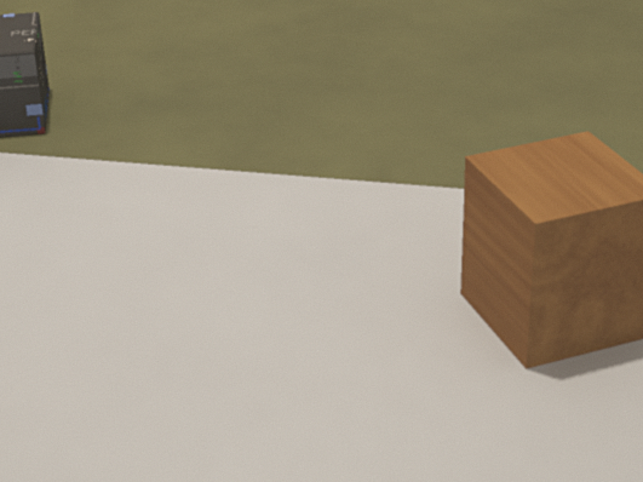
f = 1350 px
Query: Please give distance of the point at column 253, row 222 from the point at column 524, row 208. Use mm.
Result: Somewhere around 136 mm.
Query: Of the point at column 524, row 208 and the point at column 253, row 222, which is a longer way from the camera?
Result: The point at column 253, row 222 is the more distant one.
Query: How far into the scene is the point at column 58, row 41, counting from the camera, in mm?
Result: 674 mm or so.
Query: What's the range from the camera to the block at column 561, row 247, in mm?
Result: Its depth is about 413 mm.
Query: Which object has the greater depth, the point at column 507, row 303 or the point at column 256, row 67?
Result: The point at column 256, row 67 lies farther out.
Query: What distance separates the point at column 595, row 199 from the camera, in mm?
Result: Around 416 mm.
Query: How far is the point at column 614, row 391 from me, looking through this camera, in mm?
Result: The camera is 422 mm from the point at column 614, row 391.
